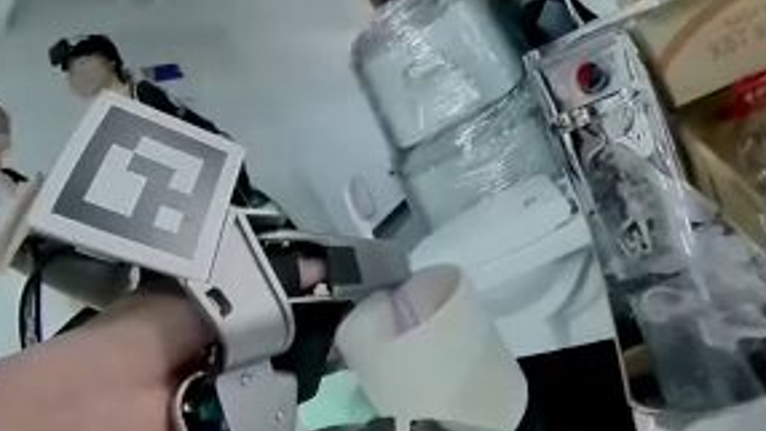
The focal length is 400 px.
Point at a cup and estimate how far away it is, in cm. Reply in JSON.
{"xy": [437, 352], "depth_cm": 19.6}
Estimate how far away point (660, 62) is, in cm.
68.9
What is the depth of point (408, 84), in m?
1.24
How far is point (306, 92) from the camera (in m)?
3.32
